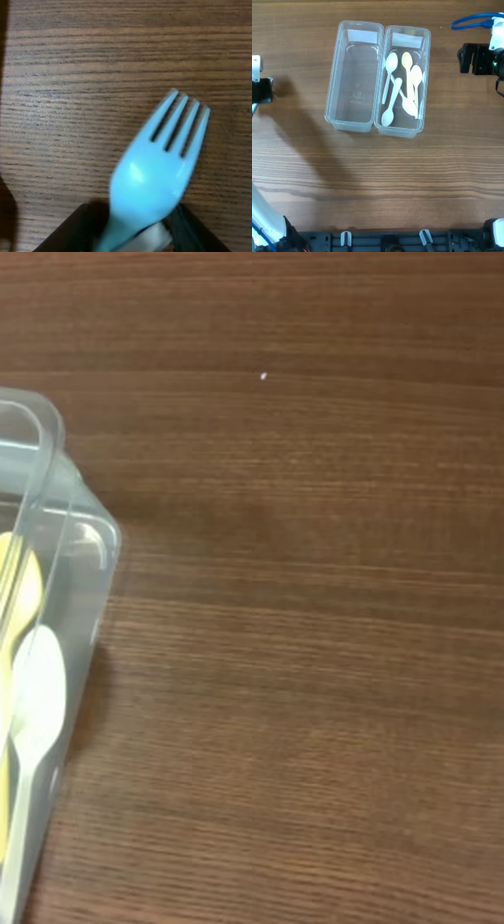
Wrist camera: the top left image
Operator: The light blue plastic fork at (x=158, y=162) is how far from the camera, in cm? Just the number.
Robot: 9.2
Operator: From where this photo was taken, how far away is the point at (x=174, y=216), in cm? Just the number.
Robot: 9.1
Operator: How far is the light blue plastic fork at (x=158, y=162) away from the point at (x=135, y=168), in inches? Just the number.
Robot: 0.3
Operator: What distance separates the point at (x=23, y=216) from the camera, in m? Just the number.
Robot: 0.102
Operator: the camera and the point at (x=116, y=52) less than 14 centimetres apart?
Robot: yes
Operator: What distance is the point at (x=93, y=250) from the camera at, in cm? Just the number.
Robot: 9.5
